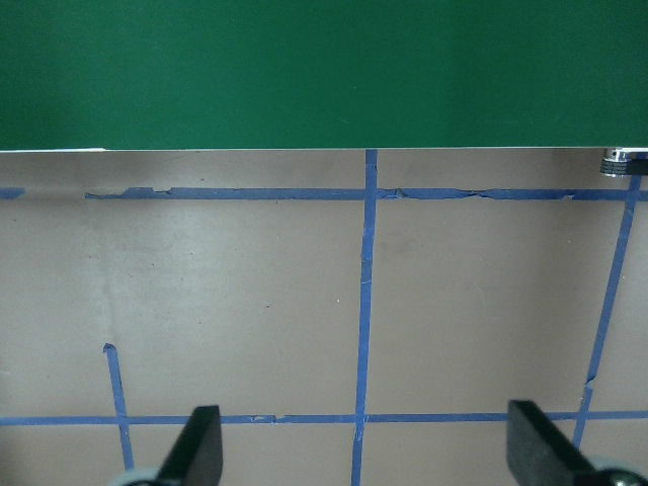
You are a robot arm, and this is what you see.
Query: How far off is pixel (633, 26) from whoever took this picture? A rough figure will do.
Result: Around 0.31 meters.
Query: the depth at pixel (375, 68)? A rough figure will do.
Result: Around 0.32 meters.
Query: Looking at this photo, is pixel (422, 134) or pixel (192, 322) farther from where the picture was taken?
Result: Pixel (192, 322).
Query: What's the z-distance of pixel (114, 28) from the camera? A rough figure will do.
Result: Around 0.31 meters.
